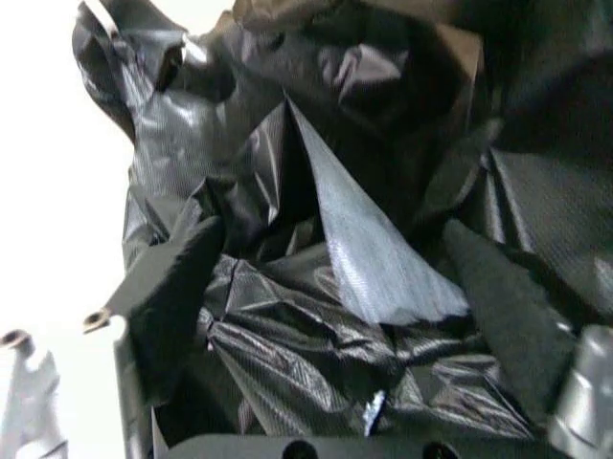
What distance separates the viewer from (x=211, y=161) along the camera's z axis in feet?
0.64

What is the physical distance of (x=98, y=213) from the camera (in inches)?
7.82

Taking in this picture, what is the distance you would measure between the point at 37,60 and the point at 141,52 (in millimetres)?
68

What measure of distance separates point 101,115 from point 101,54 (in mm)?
31

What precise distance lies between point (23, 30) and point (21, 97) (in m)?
0.04

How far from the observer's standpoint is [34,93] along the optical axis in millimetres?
195

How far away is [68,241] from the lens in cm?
18.7

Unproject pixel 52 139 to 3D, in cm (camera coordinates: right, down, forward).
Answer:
(-16.1, -4.4, 19.4)

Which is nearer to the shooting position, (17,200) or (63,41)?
(17,200)

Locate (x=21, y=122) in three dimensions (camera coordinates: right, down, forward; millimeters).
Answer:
(-174, -50, 188)

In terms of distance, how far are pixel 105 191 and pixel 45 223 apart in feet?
0.12

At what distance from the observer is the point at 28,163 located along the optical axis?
0.18m

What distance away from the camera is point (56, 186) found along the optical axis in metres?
0.19

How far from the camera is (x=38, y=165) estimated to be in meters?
0.19

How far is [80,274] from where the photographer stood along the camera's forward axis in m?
0.19

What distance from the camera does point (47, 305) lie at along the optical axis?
0.18 meters

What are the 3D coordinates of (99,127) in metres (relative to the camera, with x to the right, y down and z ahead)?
(-0.141, -0.053, 0.210)

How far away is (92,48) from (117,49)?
1.4cm

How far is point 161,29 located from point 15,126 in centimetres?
9.9
